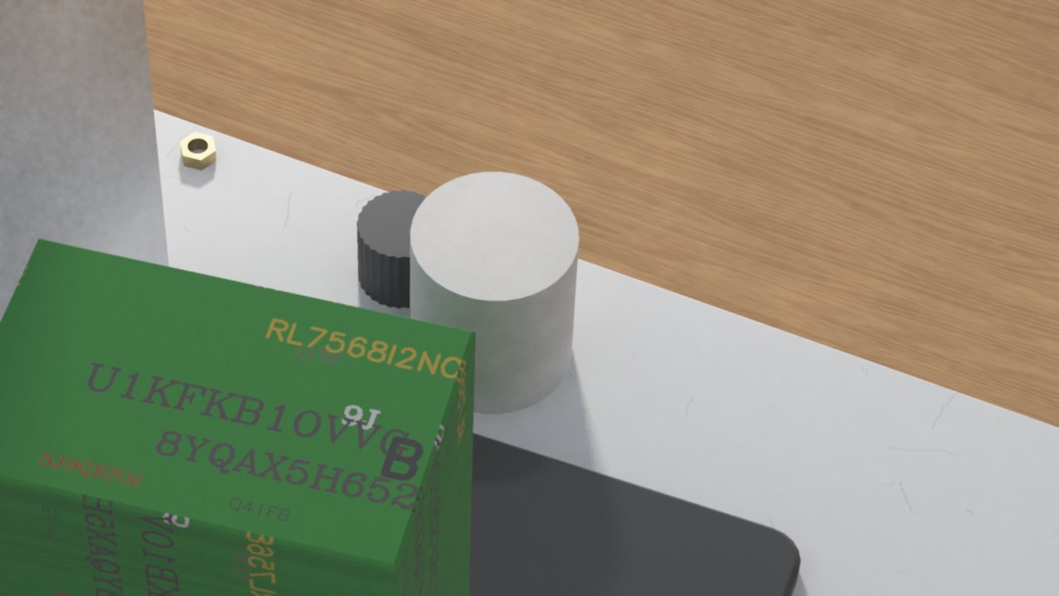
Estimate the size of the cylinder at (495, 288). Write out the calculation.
True span: about 6.7 cm
Endpoints: (495, 172), (495, 413)
Span in the image = 413 - 172 = 241 px
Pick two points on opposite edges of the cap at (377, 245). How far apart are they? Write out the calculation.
True span: about 1.5 cm
Endpoints: (357, 243), (410, 250)
Span in the image = sqrt((410 - 357)^2 + (250 - 243)^2) = 53 px
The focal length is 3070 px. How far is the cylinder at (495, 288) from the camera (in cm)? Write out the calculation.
Distance from the camera = focal length * true span / span in the image = 3070 * 6.7 / 241 = 85.3 cm
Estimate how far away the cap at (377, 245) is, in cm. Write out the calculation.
Distance from the camera = focal length * true span / span in the image = 3070 * 1.5 / 53 = 86.9 cm
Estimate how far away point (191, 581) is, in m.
0.644
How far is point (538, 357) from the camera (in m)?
0.835
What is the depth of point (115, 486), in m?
0.631
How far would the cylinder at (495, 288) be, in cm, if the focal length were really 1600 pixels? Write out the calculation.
Distance from the camera = focal length * true span / span in the image = 1600 * 6.7 / 241 = 44.5 cm
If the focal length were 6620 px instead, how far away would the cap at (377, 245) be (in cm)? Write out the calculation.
Distance from the camera = focal length * true span / span in the image = 6620 * 1.5 / 53 = 187.4 cm
